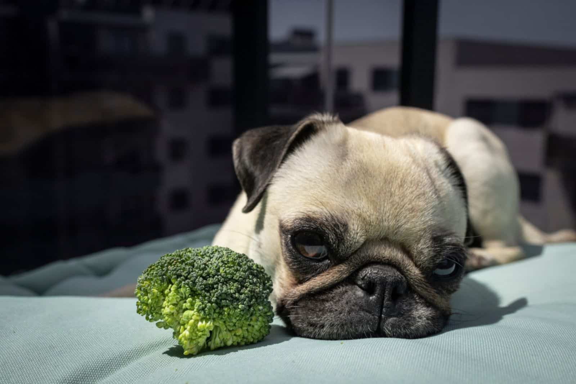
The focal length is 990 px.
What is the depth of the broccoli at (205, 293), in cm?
43.4
